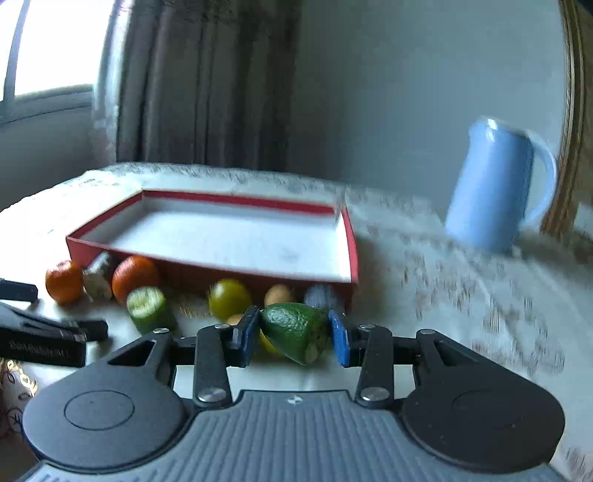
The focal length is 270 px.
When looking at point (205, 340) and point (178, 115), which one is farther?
point (178, 115)

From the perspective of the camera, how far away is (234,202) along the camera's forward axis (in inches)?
15.65

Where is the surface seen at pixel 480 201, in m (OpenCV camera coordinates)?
(0.320, -0.079, 0.395)

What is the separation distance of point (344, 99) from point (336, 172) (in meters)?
0.34

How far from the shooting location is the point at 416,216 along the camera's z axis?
0.51 meters

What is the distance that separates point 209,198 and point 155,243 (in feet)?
0.39

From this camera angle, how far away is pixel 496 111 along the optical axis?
73.6 cm

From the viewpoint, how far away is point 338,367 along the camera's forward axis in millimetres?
186

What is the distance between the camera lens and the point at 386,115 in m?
1.02

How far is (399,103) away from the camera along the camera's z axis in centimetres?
97.7

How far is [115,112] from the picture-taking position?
66.1cm

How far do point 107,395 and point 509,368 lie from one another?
283 mm

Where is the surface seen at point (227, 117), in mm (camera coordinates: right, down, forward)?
(-264, -511, 984)

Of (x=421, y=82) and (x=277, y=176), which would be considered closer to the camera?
(x=277, y=176)

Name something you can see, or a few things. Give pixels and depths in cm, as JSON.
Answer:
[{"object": "kettle", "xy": [496, 185], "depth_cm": 36.8}, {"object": "dark green cut fruit", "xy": [297, 330], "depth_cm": 12.3}, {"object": "red box", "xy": [211, 276], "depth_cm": 22.8}]

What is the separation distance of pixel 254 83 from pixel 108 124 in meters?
0.68

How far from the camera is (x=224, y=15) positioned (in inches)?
29.72

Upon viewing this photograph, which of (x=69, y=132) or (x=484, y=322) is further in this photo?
(x=69, y=132)
